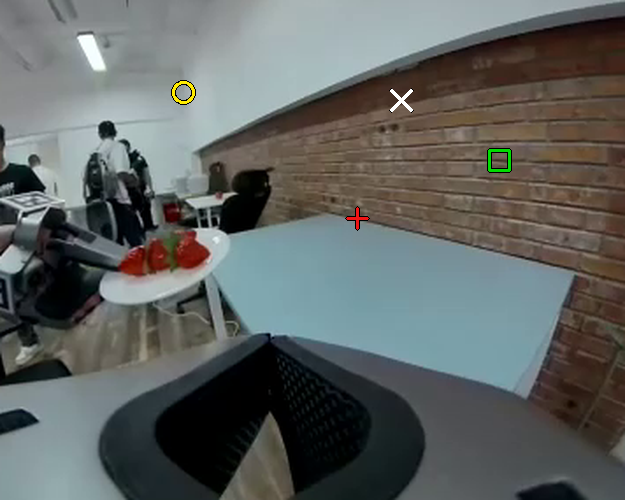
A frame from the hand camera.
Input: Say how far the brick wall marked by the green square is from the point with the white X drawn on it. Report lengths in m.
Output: 0.47 meters
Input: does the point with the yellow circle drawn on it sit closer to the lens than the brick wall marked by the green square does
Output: nope
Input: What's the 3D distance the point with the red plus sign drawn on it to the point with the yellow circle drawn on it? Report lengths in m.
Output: 4.42 meters
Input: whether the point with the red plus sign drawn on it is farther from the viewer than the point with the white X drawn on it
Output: yep
